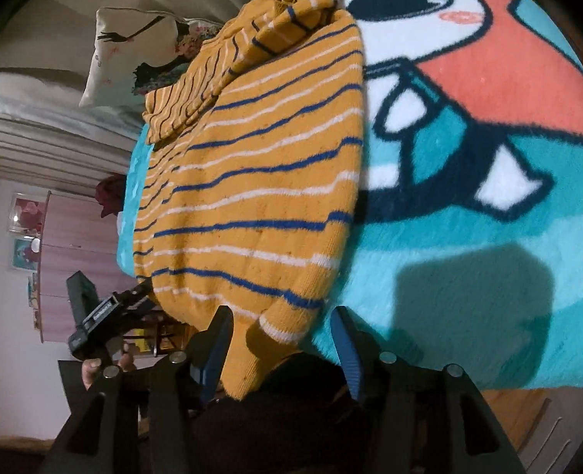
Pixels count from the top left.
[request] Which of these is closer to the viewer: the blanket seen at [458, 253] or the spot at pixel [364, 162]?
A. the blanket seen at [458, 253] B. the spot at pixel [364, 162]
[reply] A. the blanket seen at [458, 253]
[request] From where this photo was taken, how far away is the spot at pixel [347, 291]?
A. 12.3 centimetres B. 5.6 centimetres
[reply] A. 12.3 centimetres
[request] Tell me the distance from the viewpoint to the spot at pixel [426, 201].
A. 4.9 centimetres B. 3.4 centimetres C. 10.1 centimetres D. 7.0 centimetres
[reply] C. 10.1 centimetres
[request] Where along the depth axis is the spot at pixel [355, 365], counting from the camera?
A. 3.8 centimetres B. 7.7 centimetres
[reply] B. 7.7 centimetres
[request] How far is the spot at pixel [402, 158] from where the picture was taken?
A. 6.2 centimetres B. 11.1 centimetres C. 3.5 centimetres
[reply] B. 11.1 centimetres
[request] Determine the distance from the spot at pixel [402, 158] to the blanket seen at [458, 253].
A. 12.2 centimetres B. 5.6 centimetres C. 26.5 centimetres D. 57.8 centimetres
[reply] B. 5.6 centimetres
